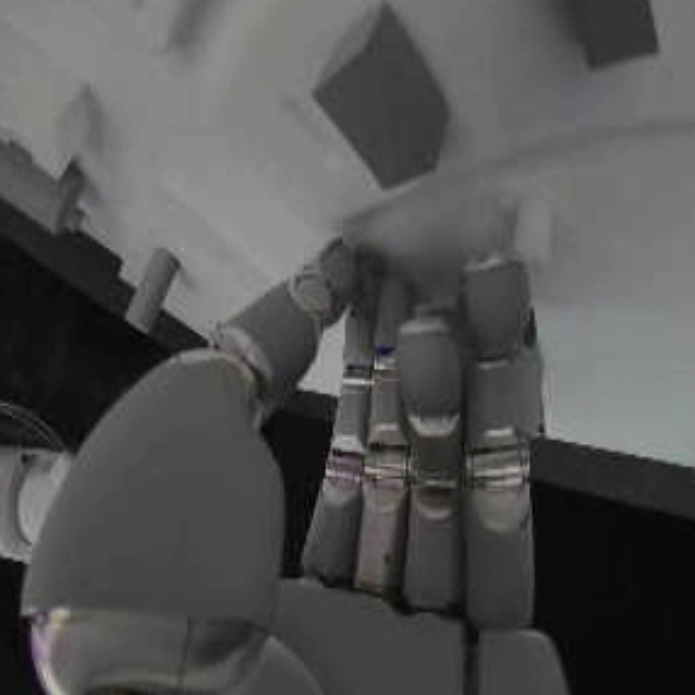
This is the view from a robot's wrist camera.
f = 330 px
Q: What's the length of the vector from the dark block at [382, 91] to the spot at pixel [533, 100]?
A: 3.0 centimetres
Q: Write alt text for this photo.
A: A grey robotic hand reaches over a pale surface with dark blocks on it.
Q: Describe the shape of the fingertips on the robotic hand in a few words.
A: Rounded and blunt
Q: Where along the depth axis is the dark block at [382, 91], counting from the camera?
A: 4.7 centimetres
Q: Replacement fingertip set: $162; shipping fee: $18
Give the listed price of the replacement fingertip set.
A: The replacement fingertip set is listed at $162.
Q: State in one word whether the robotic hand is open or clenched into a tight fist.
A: Open
